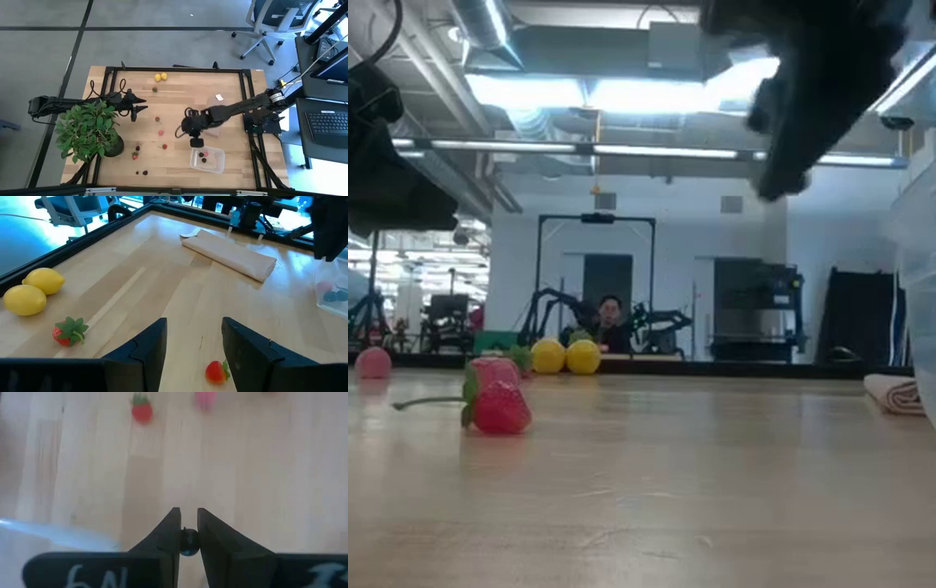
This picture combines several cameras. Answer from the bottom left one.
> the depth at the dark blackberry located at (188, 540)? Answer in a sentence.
From where the picture was taken, the dark blackberry located at (188, 540) is about 9.4 cm away.
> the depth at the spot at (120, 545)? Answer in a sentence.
From where the picture was taken, the spot at (120, 545) is about 22.1 cm away.
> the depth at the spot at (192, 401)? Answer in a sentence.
From where the picture was taken, the spot at (192, 401) is about 23.0 cm away.
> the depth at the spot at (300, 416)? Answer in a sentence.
From where the picture was taken, the spot at (300, 416) is about 22.3 cm away.
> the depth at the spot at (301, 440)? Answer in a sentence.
From where the picture was taken, the spot at (301, 440) is about 22.1 cm away.
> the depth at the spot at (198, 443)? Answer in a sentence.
From where the picture was taken, the spot at (198, 443) is about 22.6 cm away.
